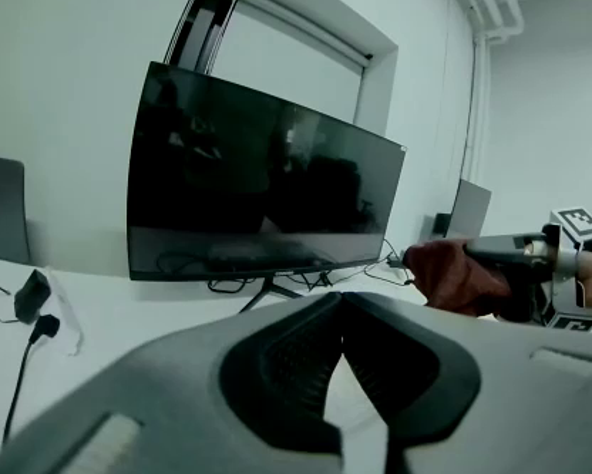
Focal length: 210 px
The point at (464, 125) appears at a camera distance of 122.2 cm.
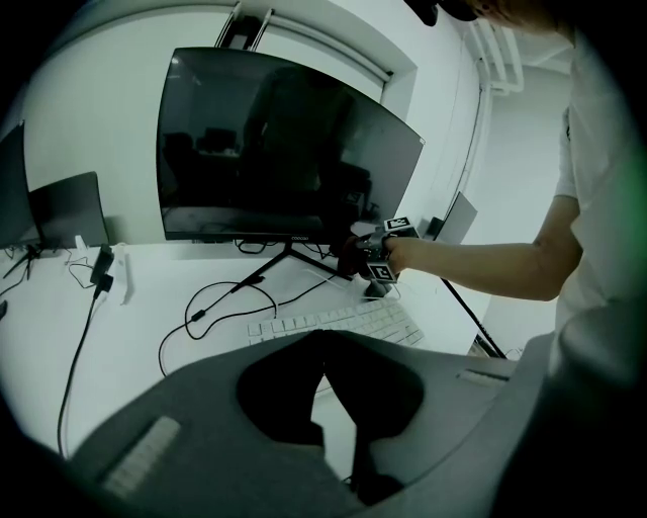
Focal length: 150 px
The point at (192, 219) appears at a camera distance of 24.1 cm.
